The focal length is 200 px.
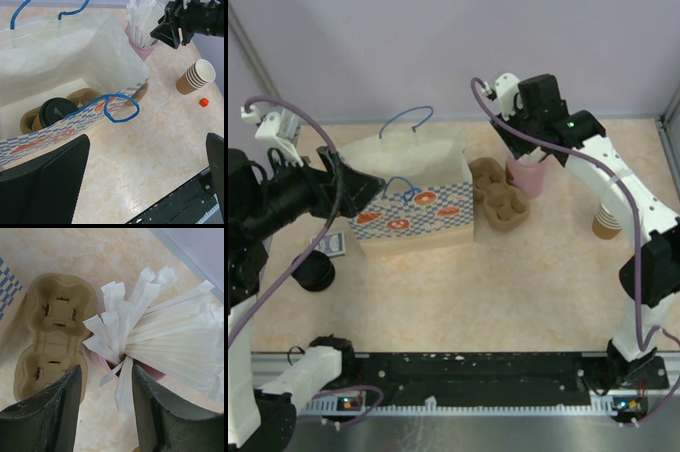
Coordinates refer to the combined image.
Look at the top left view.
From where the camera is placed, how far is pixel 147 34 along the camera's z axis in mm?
599

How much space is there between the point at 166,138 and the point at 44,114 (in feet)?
1.323

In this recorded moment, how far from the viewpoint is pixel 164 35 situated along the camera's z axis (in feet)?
1.407

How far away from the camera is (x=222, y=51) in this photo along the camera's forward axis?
852 mm

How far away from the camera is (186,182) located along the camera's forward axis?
2.075 ft

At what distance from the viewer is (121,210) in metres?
0.542

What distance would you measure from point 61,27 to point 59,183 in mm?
341

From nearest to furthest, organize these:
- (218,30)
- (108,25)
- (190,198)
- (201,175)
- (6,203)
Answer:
(6,203)
(218,30)
(108,25)
(190,198)
(201,175)

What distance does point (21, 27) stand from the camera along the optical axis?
33.8 cm

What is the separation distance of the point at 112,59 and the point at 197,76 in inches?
13.33

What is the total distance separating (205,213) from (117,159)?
34.2 cm

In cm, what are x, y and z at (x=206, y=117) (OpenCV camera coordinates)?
(38.2, 2.2, 76.6)

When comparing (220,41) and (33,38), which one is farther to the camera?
(220,41)

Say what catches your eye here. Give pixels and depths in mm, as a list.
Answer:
- open white paper bag [63,61]: 469 mm
- takeout coffee [55,112]: 442 mm
- red cube [203,101]: 764 mm

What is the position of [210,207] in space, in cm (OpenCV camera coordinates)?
(32.3, 31.6, 61.7)

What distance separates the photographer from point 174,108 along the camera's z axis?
2.380 ft

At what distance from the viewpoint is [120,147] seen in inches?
23.84

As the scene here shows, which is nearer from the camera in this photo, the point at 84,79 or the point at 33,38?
the point at 33,38
